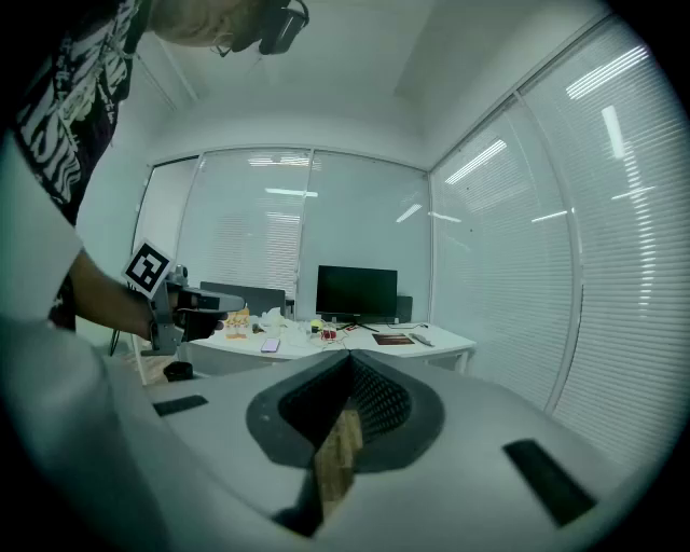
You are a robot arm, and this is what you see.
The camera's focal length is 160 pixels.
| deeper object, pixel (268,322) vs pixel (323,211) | Pixel (323,211) |
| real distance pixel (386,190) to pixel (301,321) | 1.47 m |
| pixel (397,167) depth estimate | 1.52 m |
